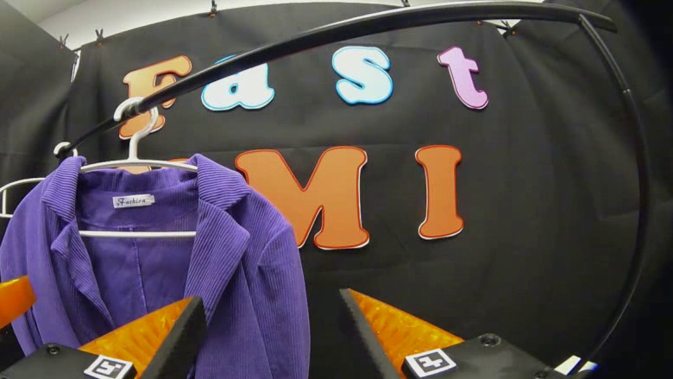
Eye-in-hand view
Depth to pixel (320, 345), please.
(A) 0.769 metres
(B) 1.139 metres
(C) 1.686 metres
(A)
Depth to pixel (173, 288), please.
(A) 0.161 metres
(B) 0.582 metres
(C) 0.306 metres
(C)
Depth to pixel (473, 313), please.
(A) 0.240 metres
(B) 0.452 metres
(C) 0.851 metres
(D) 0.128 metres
(C)
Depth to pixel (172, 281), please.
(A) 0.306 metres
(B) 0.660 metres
(A)
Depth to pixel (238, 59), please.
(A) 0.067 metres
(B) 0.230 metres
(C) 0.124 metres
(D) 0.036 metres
(B)
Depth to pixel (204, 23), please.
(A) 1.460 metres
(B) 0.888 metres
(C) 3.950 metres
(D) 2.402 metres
(B)
